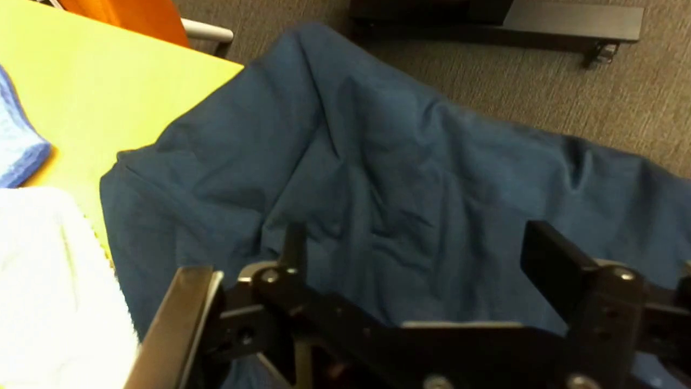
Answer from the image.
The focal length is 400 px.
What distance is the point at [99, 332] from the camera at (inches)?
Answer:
Estimated at 10.9 in.
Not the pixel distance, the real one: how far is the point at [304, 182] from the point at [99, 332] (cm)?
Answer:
roughly 18.0 cm
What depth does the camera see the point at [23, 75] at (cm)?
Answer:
Roughly 30.5 cm.
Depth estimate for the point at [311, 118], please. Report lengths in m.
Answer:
I'd say 0.249 m.
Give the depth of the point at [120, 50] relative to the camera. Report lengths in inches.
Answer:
Roughly 11.3 in.
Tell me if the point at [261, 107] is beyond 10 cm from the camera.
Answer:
Yes.
